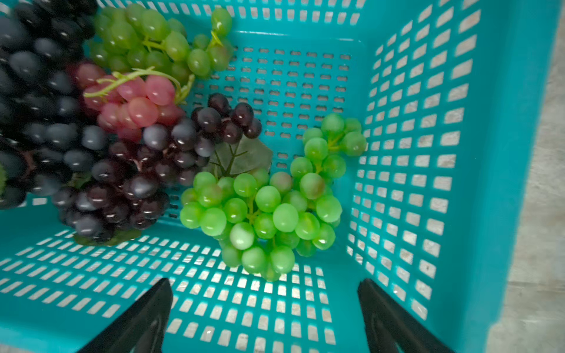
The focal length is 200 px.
tool tip to the teal basket near (413, 153), distance please
I need it in centimeters. Return JSON. Answer: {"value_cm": 11.9}
